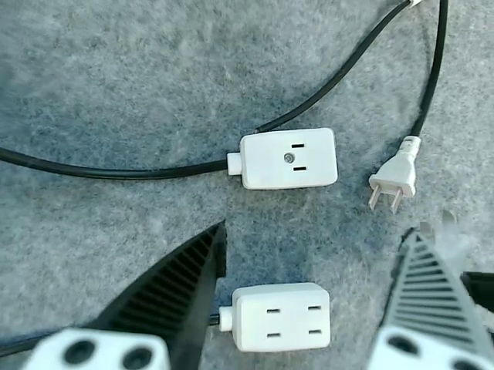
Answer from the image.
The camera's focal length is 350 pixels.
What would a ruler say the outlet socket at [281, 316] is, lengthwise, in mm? 57
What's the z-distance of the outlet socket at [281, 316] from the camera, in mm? 173
